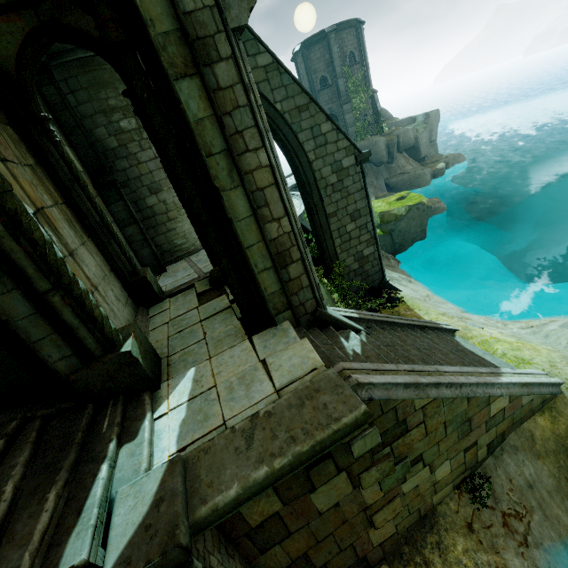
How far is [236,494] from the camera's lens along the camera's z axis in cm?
298

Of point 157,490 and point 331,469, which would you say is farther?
point 331,469

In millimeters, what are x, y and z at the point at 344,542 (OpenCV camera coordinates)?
(1042, 4434, 4867)

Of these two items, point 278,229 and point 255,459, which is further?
point 278,229

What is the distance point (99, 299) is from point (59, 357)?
2.04 metres

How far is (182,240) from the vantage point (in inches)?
491

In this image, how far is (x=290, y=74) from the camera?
7.84 meters

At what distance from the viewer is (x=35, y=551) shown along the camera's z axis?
9.11 feet

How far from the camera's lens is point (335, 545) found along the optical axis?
15.7 feet

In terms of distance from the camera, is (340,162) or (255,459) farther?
(340,162)

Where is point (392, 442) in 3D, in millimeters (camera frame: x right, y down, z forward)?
(1703, 2482, 4449)

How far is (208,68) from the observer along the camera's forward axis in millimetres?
3877

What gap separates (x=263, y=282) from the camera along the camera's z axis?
16.8ft

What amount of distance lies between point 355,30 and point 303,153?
2632 centimetres

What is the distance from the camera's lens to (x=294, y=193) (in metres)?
16.2

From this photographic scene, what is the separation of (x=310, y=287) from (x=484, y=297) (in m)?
10.1

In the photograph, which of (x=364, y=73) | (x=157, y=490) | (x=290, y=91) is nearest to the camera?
(x=157, y=490)

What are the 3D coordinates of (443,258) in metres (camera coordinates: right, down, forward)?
(9.54, -1.51, 17.00)

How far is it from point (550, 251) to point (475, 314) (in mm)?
18527

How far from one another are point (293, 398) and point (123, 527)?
2.17 meters

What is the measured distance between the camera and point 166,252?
1236 cm

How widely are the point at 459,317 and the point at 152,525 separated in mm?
10486

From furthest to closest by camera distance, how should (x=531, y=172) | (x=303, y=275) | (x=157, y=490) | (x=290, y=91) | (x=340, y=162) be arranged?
1. (x=531, y=172)
2. (x=340, y=162)
3. (x=290, y=91)
4. (x=303, y=275)
5. (x=157, y=490)
